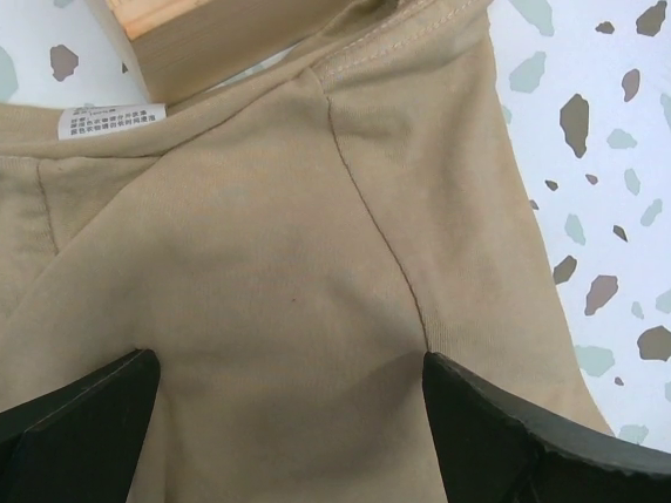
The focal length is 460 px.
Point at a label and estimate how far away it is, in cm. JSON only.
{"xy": [78, 122], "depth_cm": 13.7}
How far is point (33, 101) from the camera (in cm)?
14.3
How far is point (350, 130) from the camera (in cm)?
15.7
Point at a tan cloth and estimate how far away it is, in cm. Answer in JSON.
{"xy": [323, 223], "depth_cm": 15.6}
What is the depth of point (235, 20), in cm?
11.8
